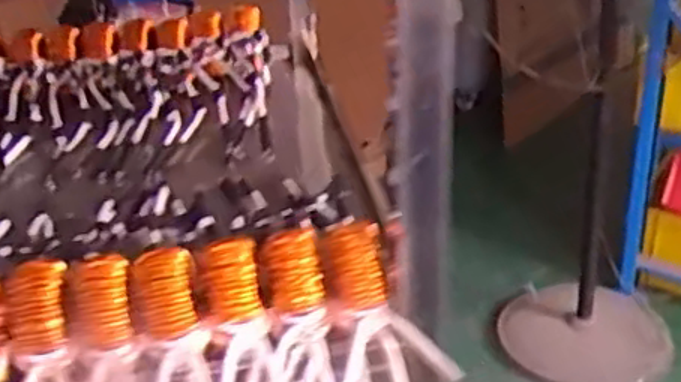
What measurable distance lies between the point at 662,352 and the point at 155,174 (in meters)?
1.479

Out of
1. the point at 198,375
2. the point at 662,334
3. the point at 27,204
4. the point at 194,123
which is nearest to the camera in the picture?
the point at 198,375

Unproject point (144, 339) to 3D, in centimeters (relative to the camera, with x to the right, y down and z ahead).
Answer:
(-15.6, 11.8, 71.1)

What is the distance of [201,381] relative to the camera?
71.2 centimetres

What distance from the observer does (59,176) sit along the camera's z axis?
108.9 cm

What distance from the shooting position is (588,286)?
2277 millimetres

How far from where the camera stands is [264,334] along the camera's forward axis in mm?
726

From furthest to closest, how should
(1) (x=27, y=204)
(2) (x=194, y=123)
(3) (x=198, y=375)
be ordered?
1. (2) (x=194, y=123)
2. (1) (x=27, y=204)
3. (3) (x=198, y=375)

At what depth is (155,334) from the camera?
2.334 ft

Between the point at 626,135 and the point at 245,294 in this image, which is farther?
the point at 626,135

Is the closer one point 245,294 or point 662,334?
point 245,294

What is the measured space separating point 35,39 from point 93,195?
0.315m

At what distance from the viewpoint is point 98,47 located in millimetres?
1272

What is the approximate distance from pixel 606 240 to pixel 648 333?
0.301 metres

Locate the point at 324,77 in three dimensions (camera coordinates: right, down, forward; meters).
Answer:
(-0.026, -0.189, 1.491)

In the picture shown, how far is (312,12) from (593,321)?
1.212 metres

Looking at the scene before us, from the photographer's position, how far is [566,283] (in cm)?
233.7

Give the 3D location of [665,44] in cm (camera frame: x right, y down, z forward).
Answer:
(75.4, -34.1, 209.8)

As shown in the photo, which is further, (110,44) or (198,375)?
(110,44)

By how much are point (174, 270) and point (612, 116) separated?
1834 mm

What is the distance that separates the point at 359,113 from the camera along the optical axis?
1554mm

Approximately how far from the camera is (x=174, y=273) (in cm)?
71.9

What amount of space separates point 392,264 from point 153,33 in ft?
2.163
